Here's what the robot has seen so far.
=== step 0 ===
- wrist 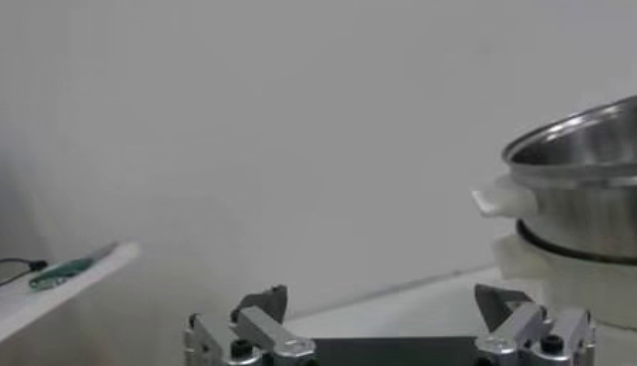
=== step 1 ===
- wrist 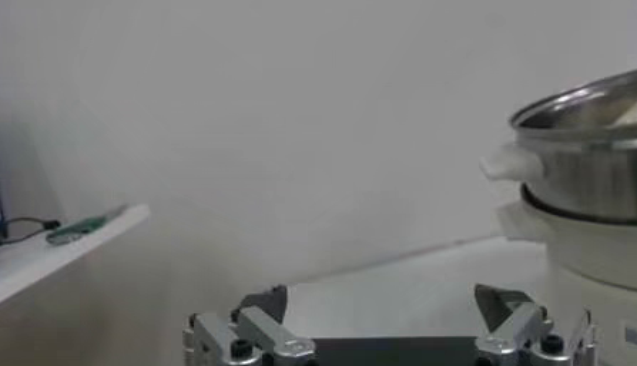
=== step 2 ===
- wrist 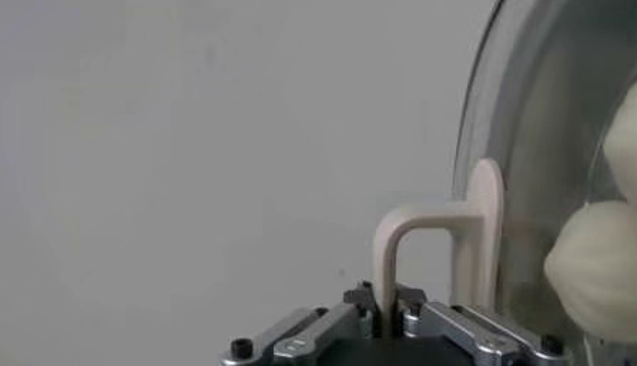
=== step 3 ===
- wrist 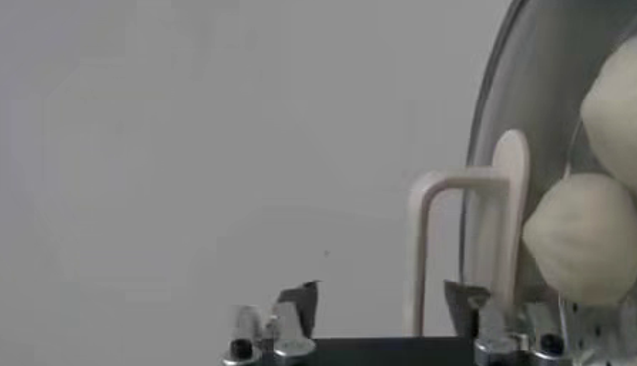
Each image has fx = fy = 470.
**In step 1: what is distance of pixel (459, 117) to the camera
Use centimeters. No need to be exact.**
70 centimetres

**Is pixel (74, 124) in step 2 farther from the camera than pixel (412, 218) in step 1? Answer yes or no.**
No

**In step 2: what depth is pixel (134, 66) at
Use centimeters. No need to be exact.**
49 centimetres

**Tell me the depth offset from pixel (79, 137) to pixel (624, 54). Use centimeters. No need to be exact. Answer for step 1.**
-16 centimetres

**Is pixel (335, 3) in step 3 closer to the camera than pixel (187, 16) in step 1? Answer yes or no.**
Yes

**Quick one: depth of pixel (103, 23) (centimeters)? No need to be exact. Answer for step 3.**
50 centimetres

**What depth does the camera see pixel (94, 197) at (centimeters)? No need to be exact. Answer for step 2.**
51 centimetres

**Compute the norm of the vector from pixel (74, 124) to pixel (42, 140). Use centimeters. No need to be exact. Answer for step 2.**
4 centimetres

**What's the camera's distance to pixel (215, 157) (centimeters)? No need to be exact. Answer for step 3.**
51 centimetres

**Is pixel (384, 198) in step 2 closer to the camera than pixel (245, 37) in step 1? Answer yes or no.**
Yes

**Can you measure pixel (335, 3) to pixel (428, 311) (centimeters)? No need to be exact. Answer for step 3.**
35 centimetres

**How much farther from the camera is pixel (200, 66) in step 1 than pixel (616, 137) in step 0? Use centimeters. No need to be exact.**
26 centimetres

